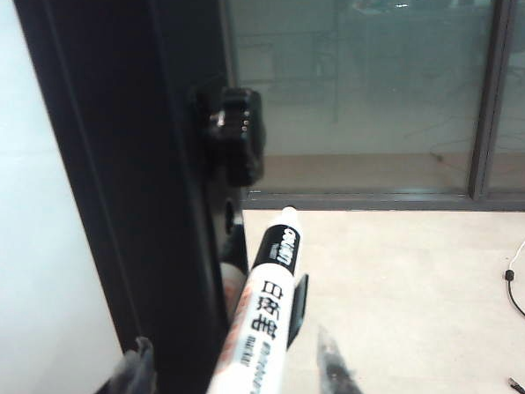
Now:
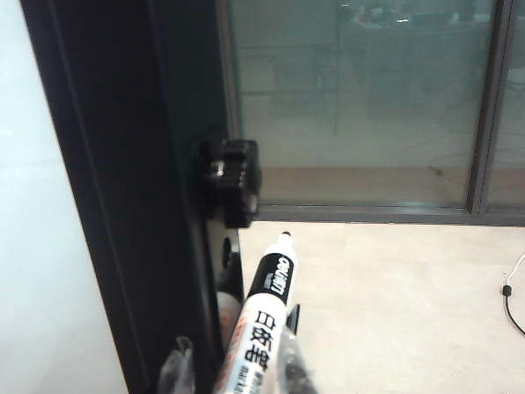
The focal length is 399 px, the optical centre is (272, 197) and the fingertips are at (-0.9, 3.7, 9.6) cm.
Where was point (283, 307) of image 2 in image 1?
[290, 277]
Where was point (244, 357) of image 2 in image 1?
[251, 326]
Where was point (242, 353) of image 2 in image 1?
[249, 322]
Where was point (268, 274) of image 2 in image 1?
[273, 245]
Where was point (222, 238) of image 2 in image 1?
[224, 201]
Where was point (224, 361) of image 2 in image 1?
[229, 332]
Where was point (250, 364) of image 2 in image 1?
[257, 333]
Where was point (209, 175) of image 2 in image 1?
[208, 129]
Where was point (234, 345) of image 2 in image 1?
[240, 315]
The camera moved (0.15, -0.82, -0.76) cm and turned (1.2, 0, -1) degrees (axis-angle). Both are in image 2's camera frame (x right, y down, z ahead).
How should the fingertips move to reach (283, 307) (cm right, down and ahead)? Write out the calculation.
Match in image 1: (290, 277)
Lens distortion: small
Without the rotation = (290, 277) rotated by (-1.2, 0, 1) degrees = (289, 286)
Parallax in y = 286 - 307 = -21 px
Pixels from centre = 286 - 197 = 89 px
Depth = (focal length · move down - pixels from centre · move ahead) / parallax = (399 · (-0.82) - 89 · (-0.76)) / (-21) = (-327.18 - (-67.64)) / (-21) = -259.54 / (-21) = 12.4 cm
Right of the camera = (x - centre x) · depth / focal length = (283 - 272) · 12.4 / 399 = 0.3 cm
Down from the camera = (y - centre y) · depth / focal length = (307 - 197) · 12.4 / 399 = 3.4 cm
From the fingertips = (right, down, depth) - fingertips = (0.3, 3.4, 12.4) - (-0.9, 3.7, 9.6) = (1.2, -0.3, 2.8) cm
Between the fingers? no
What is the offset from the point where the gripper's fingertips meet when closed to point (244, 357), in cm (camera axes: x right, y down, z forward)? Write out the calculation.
Match in image 1: (251, 326)
Lens distortion: small
Without the rotation = (251, 326) rotated by (-1.2, 0, 1) degrees = (249, 335)
Parallax in y = 335 - 357 = -22 px
Pixels from centre = 335 - 197 = 138 px
Depth = (focal length · move down - pixels from centre · move ahead) / parallax = (399 · (-0.82) - 138 · (-0.76)) / (-22) = (-327.18 - (-104.88)) / (-22) = -222.3 / (-22) = 10.1 cm
Right of the camera = (x - centre x) · depth / focal length = (244 - 272) · 10.1 / 399 = -0.7 cm
Down from the camera = (y - centre y) · depth / focal length = (357 - 197) · 10.1 / 399 = 4.1 cm
From the fingertips = (right, down, depth) - fingertips = (-0.7, 4.1, 10.1) - (-0.9, 3.7, 9.6) = (0.2, 0.4, 0.5) cm
Between the fingers? yes
